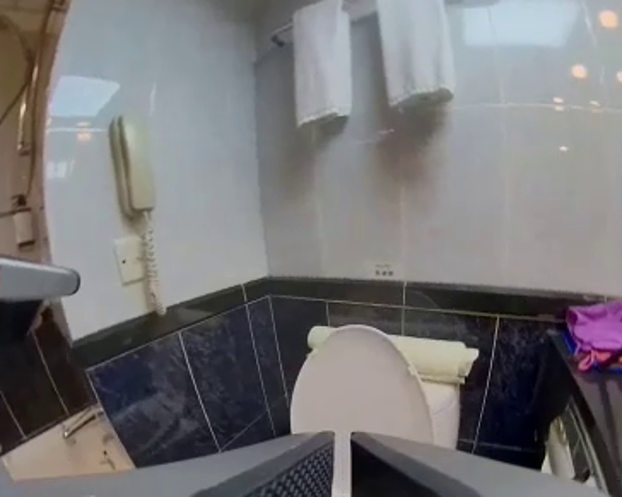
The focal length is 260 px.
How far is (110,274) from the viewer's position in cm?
47.9

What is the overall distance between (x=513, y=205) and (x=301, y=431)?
2.333 feet

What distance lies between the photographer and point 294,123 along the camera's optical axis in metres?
0.744

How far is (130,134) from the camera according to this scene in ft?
1.530

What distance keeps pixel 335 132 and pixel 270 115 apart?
0.808ft

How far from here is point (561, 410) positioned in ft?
0.878

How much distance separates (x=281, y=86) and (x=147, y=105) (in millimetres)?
384

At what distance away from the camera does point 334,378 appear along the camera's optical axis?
0.508 meters

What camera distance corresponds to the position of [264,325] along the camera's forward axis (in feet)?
2.761

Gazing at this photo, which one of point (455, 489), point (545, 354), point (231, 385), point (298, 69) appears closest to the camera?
point (455, 489)

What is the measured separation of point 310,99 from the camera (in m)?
0.596

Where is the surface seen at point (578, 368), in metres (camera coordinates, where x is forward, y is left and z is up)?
(0.263, -0.444, -0.177)

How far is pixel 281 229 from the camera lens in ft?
2.663

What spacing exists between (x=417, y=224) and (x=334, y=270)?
0.859 ft

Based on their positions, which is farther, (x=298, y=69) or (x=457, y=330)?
(x=298, y=69)

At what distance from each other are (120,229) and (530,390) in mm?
1011

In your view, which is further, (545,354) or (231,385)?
(231,385)

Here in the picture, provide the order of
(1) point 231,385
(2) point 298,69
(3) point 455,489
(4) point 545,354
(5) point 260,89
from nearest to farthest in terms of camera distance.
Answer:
(3) point 455,489 < (4) point 545,354 < (2) point 298,69 < (1) point 231,385 < (5) point 260,89

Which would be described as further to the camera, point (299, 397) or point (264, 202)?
point (264, 202)

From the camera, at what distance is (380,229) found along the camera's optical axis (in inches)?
24.80

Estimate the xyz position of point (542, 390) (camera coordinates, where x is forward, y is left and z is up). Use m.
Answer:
(0.388, -0.527, -0.301)

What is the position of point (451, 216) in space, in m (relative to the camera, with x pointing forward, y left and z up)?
(0.529, -0.309, 0.082)

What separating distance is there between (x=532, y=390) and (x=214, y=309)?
86.1 centimetres
